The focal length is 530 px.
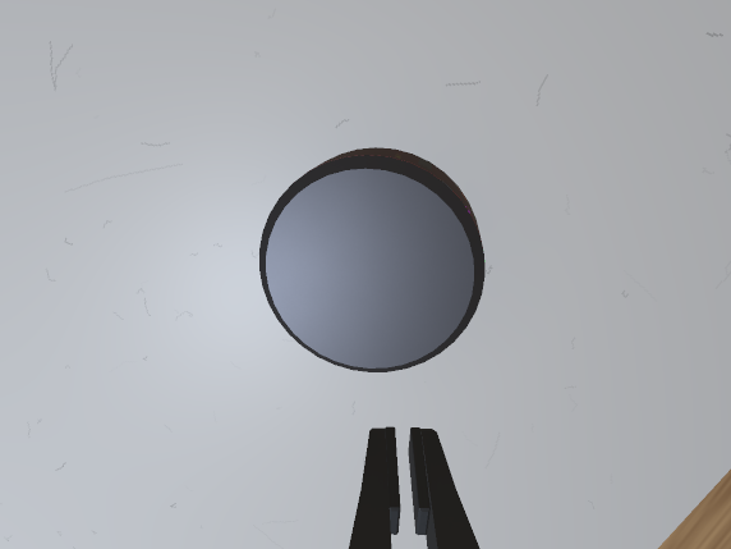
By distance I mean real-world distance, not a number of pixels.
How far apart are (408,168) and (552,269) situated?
0.08m

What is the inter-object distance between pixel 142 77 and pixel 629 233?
0.677ft

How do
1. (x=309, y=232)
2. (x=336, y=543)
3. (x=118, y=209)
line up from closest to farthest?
(x=309, y=232) → (x=118, y=209) → (x=336, y=543)

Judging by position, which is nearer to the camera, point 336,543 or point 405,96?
point 405,96

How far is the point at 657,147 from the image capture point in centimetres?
20.1

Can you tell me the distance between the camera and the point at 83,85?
0.22 m

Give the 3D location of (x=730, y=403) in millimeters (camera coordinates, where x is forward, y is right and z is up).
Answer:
(229, 156, -55)

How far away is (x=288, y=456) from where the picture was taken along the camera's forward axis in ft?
0.89

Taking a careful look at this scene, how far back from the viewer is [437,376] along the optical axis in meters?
0.24

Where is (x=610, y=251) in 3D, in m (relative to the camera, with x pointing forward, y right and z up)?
(0.215, 0.098, 0.009)

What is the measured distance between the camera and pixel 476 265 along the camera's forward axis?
0.19m

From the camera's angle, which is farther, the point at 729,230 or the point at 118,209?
the point at 118,209

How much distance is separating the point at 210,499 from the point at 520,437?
16.8 cm

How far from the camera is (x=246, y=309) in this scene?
24.7cm

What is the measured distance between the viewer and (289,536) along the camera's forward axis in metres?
0.29

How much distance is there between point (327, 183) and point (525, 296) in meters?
0.10

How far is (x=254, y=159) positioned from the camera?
22.3 cm
